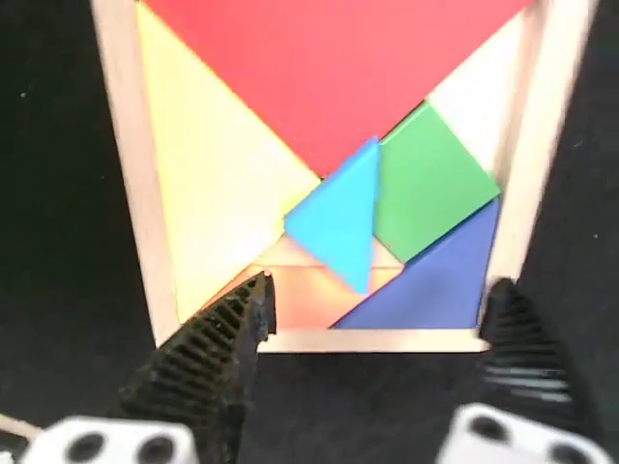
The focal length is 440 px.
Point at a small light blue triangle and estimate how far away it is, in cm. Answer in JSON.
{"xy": [338, 217], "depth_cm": 12.4}
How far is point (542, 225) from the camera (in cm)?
14.4
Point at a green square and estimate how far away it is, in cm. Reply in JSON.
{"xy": [432, 185], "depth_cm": 12.8}
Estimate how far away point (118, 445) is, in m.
0.071
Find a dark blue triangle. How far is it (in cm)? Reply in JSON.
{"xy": [430, 288], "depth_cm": 14.7}
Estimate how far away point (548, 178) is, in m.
0.137
